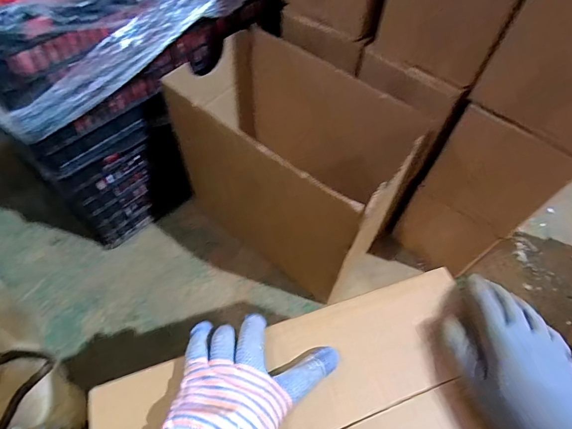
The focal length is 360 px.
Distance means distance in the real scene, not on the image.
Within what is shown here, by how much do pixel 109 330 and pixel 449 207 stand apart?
24.69 inches

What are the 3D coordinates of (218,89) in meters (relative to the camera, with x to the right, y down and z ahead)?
(-0.120, -0.222, 0.639)

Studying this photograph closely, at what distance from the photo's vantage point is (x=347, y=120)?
63.4 centimetres

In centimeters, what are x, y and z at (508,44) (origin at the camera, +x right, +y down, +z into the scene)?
(28.5, -21.8, 46.2)

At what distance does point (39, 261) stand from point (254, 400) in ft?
2.10

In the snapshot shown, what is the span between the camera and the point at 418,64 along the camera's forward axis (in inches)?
19.90

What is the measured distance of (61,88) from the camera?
1.515 feet

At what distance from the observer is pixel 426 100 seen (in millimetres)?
508

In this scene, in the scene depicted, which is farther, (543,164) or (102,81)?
(102,81)

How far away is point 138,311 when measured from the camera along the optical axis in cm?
67.3

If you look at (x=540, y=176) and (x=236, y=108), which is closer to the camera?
(x=540, y=176)

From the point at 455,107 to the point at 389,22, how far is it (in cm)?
14.8

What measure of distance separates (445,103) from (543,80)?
0.11 meters

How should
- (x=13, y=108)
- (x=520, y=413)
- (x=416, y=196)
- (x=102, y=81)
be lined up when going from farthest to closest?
(x=416, y=196) → (x=102, y=81) → (x=13, y=108) → (x=520, y=413)

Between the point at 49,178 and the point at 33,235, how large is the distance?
287mm

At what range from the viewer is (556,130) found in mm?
456

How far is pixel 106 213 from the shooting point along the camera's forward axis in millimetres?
660

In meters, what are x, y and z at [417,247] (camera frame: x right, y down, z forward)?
(0.264, 0.065, 0.726)

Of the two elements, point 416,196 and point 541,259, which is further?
point 541,259

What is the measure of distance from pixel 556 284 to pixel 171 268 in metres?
0.77

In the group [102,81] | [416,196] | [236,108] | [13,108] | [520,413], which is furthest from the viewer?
[236,108]

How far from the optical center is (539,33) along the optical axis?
1.373 feet

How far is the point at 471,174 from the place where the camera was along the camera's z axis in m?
0.53
